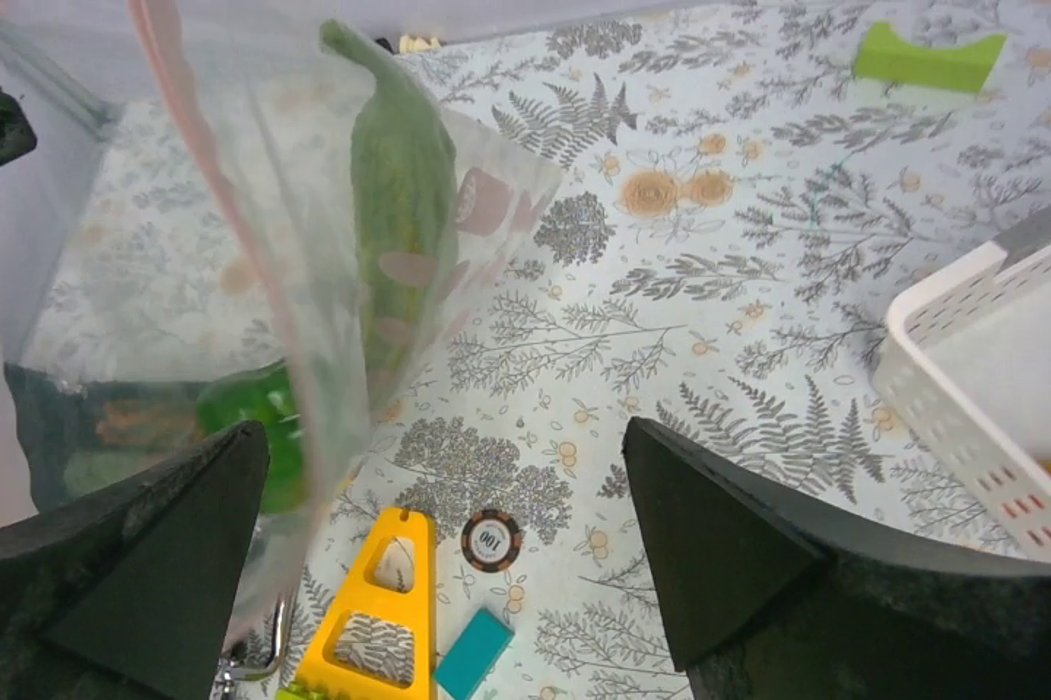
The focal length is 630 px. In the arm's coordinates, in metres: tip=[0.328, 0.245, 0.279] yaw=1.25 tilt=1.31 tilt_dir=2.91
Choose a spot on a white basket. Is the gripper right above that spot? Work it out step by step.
White basket: pixel (971, 314)
Spot straight below the gripper: (602, 559)
Error right in the image ≈ 0.215 m
Error up in the image ≈ 0.116 m
Image right, in the arm's axes = (cos(yaw), sin(yaw)) = (cos(1.25), sin(1.25)) = (0.315, 0.949)
Image up, in the arm's axes = (-sin(yaw), cos(yaw)) = (-0.949, 0.315)
Move = error right · image right + error up · image up = 0.215 · (0.315, 0.949) + 0.116 · (-0.949, 0.315) = (-0.042, 0.241) m
Target = tip + move = (0.328, 0.245) + (-0.042, 0.241) = (0.286, 0.486) m
Distance to move = √((-0.042)² + 0.241²) = 0.245 m
Lined up (within 0.02 m)? 0.245 ≥ 0.02, so no
